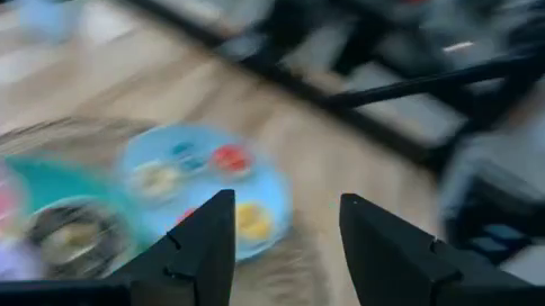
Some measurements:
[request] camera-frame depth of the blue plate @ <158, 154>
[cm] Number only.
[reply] 39.7
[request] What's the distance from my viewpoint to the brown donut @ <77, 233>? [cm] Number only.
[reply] 27.1
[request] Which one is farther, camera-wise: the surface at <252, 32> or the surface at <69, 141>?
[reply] surface at <252, 32>
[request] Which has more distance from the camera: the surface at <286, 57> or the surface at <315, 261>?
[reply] surface at <286, 57>
